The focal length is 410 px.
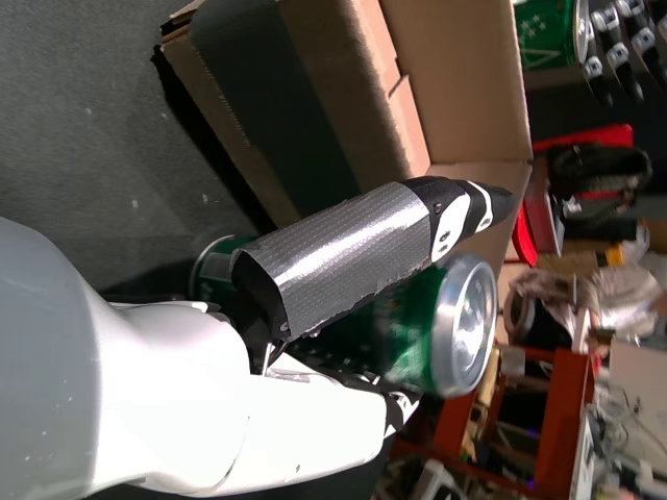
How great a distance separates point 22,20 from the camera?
0.492 feet

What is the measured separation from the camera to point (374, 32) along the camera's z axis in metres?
0.277

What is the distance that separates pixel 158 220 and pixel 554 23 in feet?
0.876

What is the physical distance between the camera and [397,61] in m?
0.304

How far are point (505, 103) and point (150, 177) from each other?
24.4 centimetres

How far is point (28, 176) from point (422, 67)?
0.256 metres

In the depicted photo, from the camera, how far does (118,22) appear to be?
0.173 metres

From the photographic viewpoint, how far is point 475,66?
0.931ft

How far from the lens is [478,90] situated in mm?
295

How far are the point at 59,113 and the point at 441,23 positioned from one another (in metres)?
0.235

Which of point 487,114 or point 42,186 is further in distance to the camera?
point 487,114

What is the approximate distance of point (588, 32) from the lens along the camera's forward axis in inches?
10.65

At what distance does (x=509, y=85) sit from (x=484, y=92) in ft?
0.056

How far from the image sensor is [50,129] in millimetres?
155

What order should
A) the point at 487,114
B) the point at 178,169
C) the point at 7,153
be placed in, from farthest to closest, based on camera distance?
the point at 487,114 → the point at 178,169 → the point at 7,153

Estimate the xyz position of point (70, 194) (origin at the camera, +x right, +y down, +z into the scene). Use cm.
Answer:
(-10.6, -2.3, 16.2)

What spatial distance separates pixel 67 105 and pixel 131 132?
1.01 inches

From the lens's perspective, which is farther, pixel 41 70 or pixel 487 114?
pixel 487 114

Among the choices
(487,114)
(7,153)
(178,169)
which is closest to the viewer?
(7,153)

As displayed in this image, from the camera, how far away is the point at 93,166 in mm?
168

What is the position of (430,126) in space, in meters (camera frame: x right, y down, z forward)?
(0.076, -0.101, 0.330)

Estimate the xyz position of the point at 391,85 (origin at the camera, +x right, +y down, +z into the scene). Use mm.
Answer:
(39, -120, 295)

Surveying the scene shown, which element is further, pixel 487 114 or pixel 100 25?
pixel 487 114
